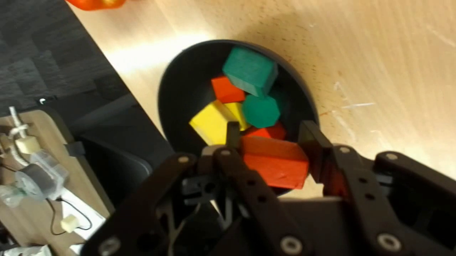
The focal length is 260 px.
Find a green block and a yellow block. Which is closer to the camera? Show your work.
Green block: at (249, 69), depth ≈ 22.2 cm
Yellow block: at (209, 121), depth ≈ 25.8 cm
Comparison: 22.2 < 25.8
Closer to the camera: green block
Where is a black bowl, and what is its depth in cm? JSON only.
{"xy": [186, 92], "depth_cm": 28.4}
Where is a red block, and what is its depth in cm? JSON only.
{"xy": [230, 94], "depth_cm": 27.3}
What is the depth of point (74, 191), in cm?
99.2
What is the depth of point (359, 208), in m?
0.078
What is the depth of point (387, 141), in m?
0.262
